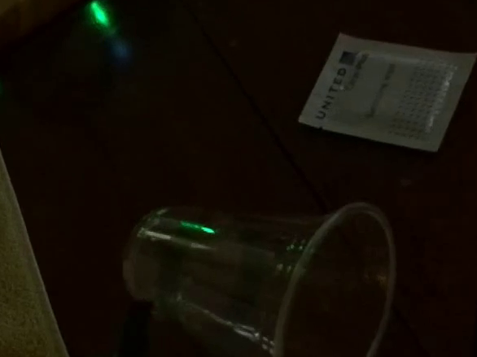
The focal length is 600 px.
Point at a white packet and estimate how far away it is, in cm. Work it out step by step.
Position in the image: (389, 93)
Opposite edges: (319, 75), (456, 104)
Size in the image = √((456 − 319)² + (104 − 75)²) = 140 px
Actual size ≈ 7.8 cm
Depth = focal length × actual size ÷ size in the image = 600 × 7.8 ÷ 140 = 33.4 cm
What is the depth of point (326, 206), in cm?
31.7
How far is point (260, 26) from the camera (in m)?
0.38
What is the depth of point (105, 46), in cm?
43.0
